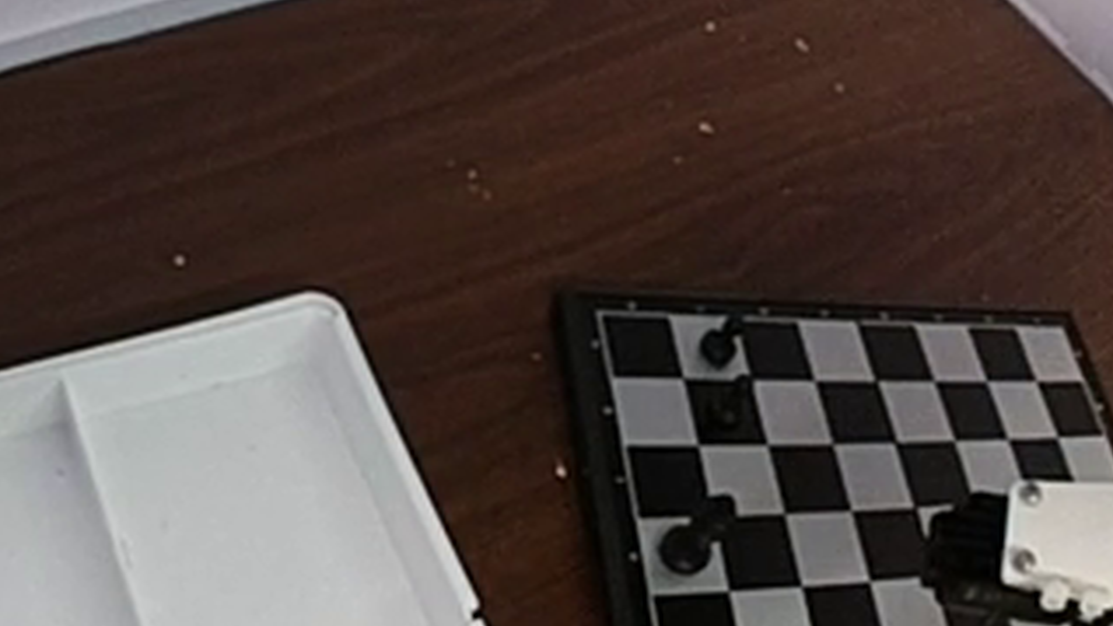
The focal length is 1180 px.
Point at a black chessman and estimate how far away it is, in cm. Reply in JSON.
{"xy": [684, 547], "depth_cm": 42.2}
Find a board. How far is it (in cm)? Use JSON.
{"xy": [880, 414], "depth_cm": 48.7}
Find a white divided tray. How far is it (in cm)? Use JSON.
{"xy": [180, 526], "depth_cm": 41.0}
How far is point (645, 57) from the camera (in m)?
0.629
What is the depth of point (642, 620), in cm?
40.8
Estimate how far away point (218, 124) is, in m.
0.536
